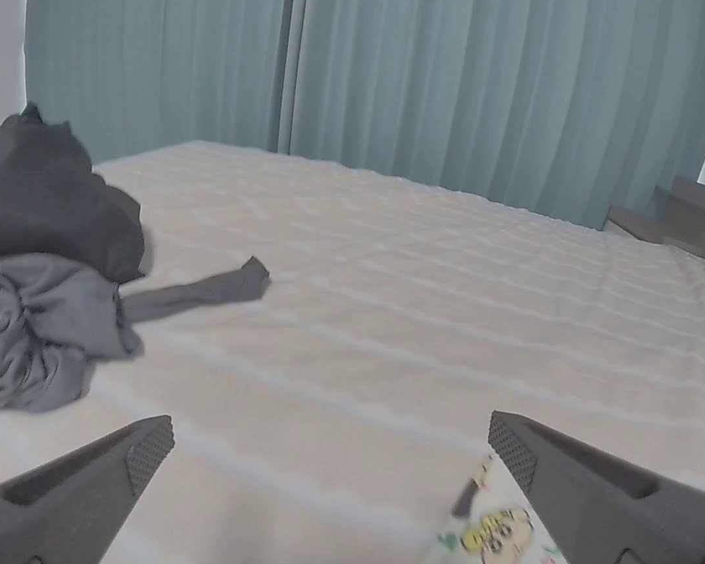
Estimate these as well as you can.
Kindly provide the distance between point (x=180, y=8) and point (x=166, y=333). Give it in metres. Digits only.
1.472

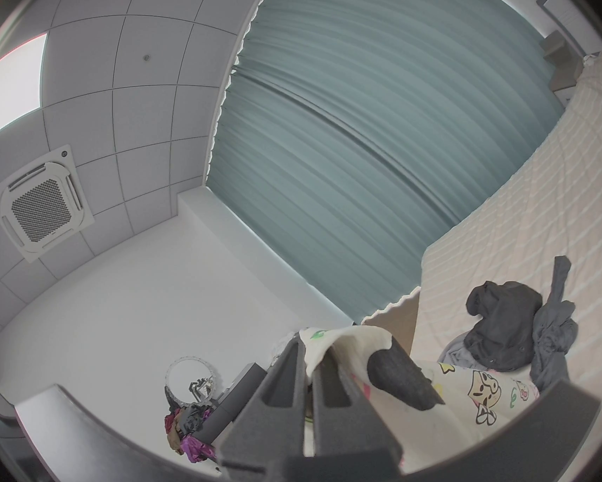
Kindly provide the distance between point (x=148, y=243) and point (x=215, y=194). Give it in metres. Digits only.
1.165

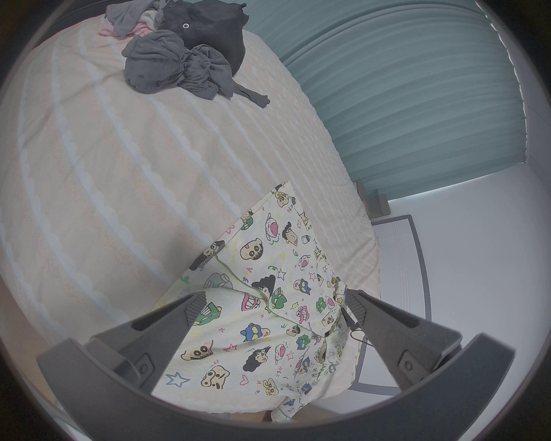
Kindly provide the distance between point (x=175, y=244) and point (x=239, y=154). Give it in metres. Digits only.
0.218

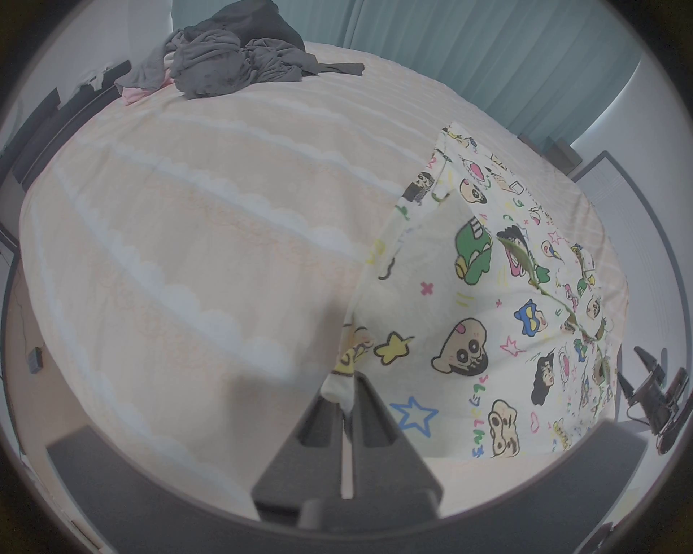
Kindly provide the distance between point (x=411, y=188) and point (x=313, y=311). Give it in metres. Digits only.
0.134

